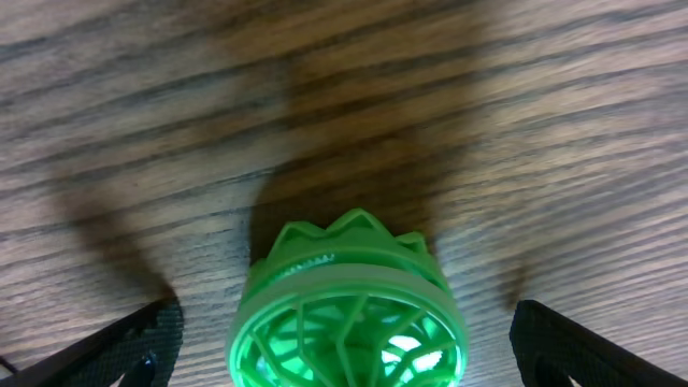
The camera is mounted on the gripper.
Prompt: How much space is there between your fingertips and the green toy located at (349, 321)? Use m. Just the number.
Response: 0.032

